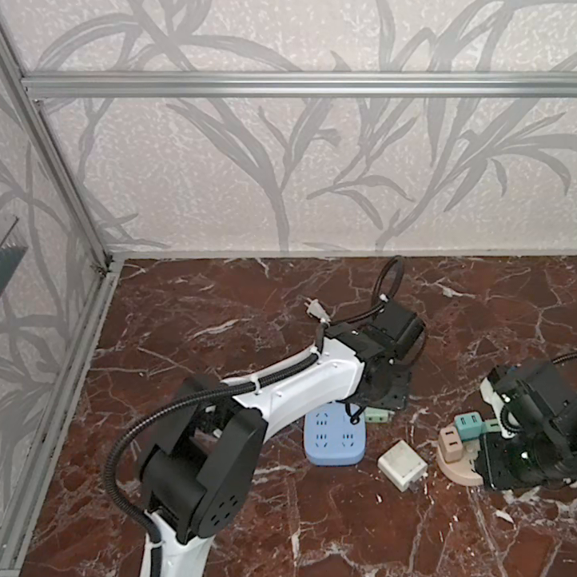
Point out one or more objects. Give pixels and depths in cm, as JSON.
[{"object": "white plug adapter", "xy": [401, 463], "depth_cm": 91.5}]
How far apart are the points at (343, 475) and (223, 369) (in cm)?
29.8
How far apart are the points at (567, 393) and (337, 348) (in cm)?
25.4
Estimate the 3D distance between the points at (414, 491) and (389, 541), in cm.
8.2
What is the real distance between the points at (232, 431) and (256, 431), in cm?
2.2
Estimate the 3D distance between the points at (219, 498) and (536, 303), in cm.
82.4
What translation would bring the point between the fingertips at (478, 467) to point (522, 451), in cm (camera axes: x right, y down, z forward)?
2.4, -5.0, -12.3
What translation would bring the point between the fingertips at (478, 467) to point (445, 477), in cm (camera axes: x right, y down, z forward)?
-2.2, 5.5, 14.5
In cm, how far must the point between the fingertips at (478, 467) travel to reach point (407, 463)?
16.0
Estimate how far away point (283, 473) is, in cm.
93.7
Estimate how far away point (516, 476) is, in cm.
67.7
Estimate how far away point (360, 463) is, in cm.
93.7
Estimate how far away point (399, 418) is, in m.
1.00
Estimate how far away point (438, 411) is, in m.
1.01
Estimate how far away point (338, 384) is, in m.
0.66
